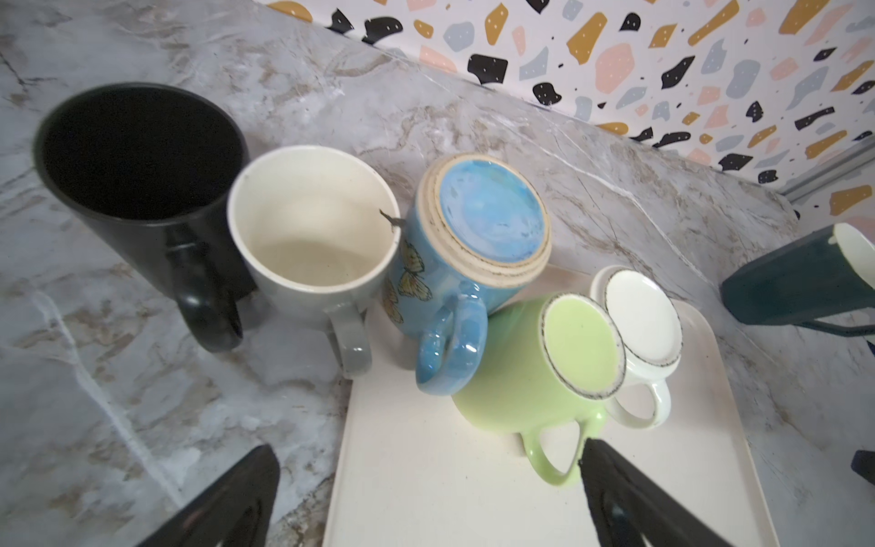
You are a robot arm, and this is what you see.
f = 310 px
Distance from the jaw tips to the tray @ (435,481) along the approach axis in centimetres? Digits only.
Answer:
6.8
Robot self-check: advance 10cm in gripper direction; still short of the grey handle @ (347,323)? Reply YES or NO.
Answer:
NO
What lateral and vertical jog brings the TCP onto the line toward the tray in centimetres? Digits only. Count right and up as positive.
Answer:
(0.2, -11.9)
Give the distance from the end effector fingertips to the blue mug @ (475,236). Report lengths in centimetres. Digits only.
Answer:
9.8
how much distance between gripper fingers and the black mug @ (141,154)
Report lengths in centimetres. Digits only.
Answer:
20.6
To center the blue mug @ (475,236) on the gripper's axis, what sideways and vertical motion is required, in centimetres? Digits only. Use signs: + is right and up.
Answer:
(2.2, 3.8)
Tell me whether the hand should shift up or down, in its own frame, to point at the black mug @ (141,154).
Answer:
up
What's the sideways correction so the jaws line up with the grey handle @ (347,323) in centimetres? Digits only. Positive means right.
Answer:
-4.1
